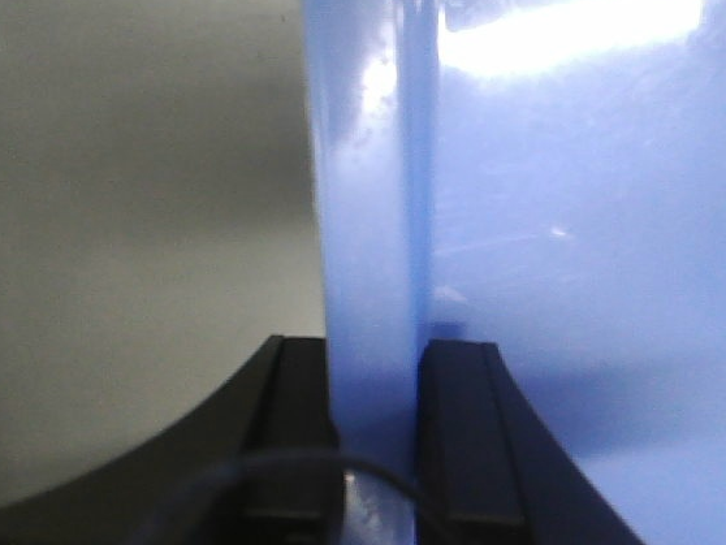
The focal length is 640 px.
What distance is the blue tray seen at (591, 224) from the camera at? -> ~5.0 in
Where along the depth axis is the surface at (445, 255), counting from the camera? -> ~5.1 in
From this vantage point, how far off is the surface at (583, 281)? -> ~5.1 in
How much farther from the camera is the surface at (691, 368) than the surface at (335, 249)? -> ~1.7 in
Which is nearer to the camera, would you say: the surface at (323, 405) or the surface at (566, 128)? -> the surface at (323, 405)
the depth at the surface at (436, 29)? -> ~4.6 in
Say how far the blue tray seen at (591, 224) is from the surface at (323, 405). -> ~2.6 in
